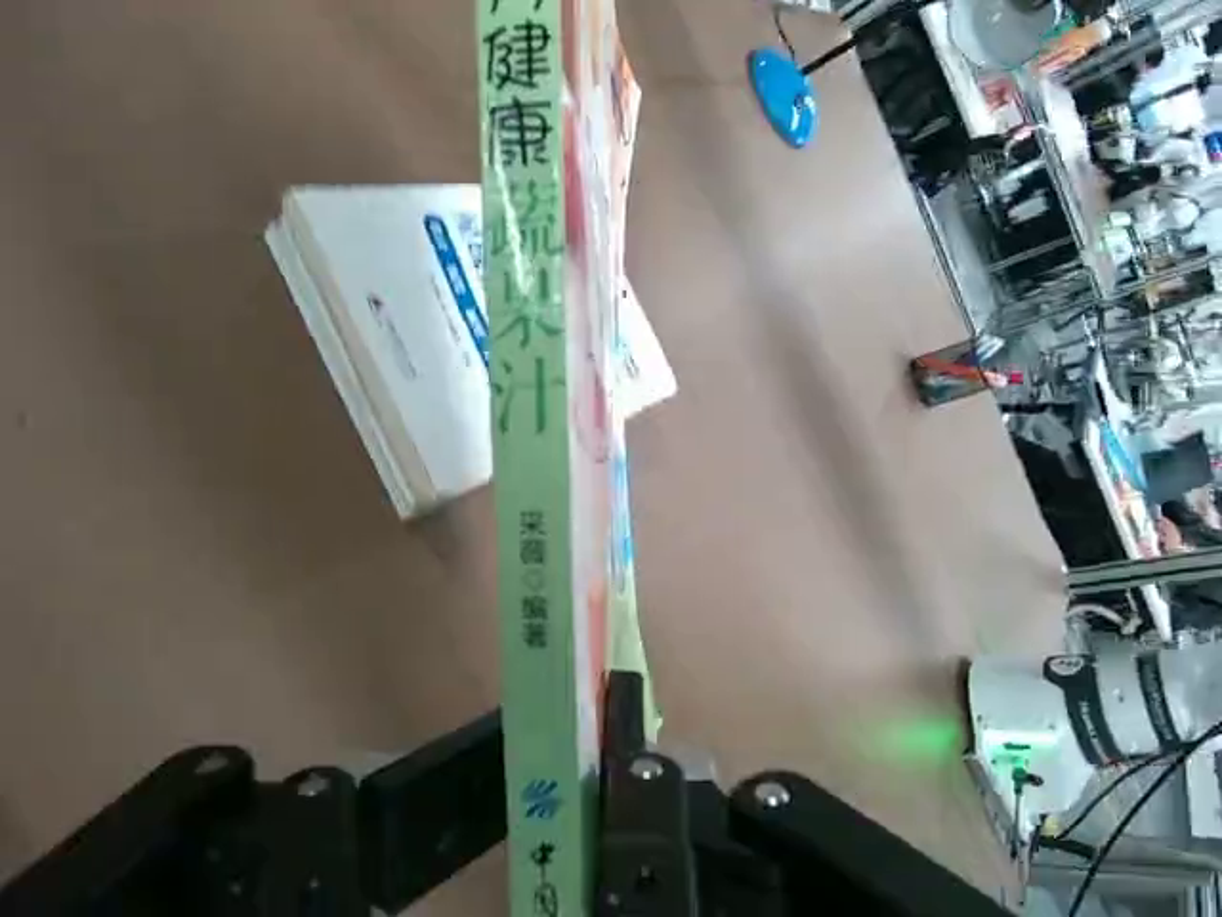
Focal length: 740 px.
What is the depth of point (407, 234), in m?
0.42
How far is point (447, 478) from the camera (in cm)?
38.8
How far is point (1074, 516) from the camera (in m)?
2.21
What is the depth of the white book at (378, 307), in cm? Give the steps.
Actual size ~ 17.0 cm
Edge pixels: (371, 187), (389, 494)
Size in the image = sqrt((389 - 371)**2 + (494 - 187)**2) = 308 px
Depth = focal length * actual size / size in the image = 740 * 17.0 / 308 = 40.8 cm
